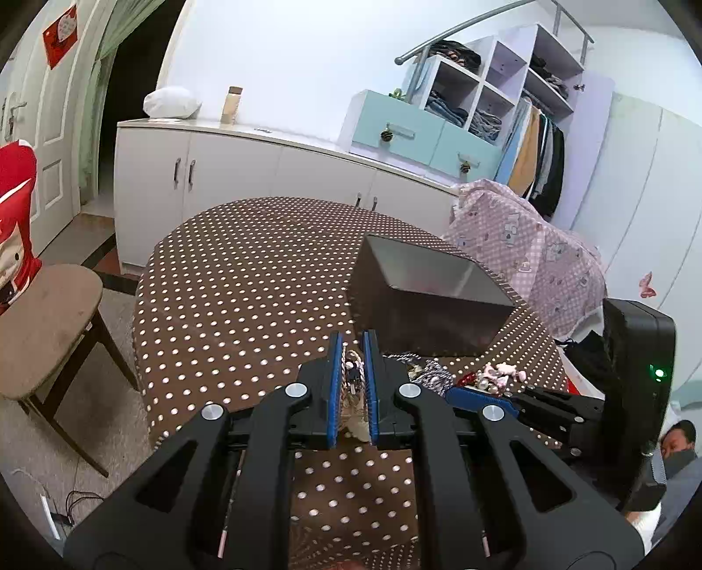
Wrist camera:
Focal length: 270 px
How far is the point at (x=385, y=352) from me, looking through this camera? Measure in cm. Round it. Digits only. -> 22
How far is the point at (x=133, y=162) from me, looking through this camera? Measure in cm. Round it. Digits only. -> 77
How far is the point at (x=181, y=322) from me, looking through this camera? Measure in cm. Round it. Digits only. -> 17
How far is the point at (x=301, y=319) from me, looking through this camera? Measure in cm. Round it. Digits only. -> 23
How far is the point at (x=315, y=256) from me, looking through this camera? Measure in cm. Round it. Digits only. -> 33
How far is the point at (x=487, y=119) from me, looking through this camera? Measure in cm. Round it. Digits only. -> 108
